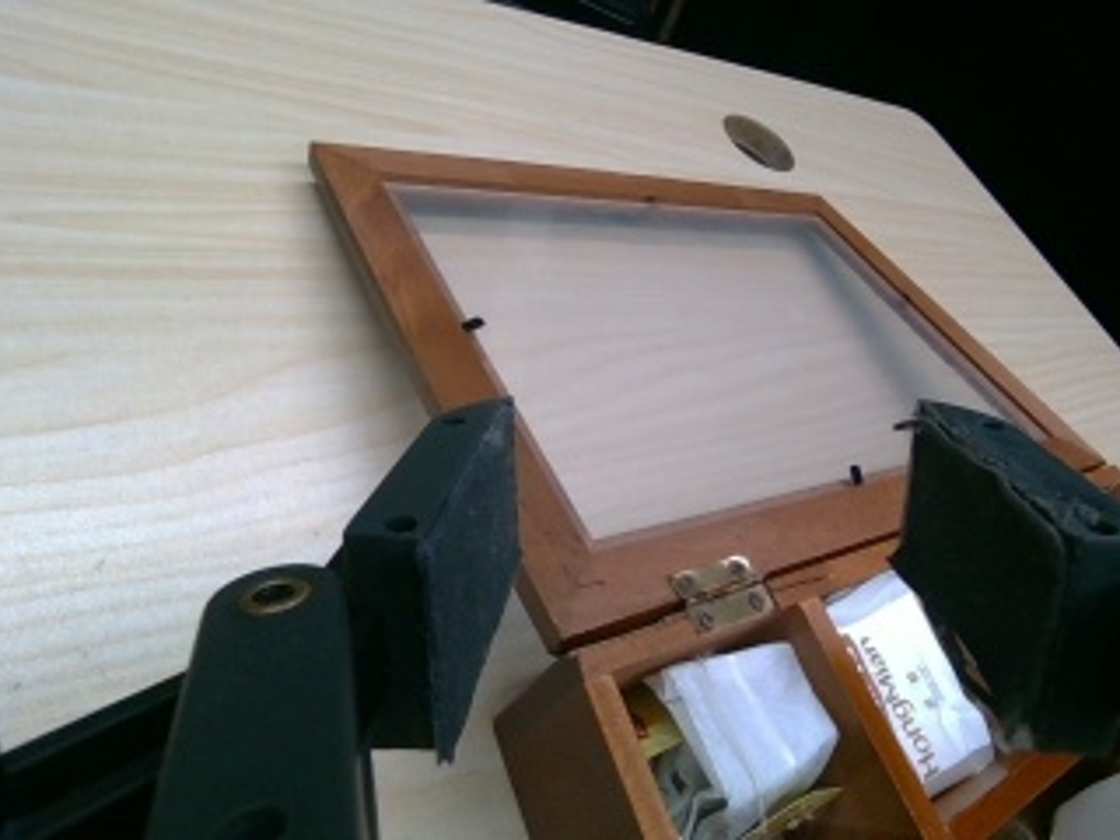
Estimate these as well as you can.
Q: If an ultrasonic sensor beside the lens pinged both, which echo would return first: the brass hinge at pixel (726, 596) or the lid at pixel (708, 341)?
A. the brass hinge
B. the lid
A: A.
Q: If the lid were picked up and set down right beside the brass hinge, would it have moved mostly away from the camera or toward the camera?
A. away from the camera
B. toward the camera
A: B.
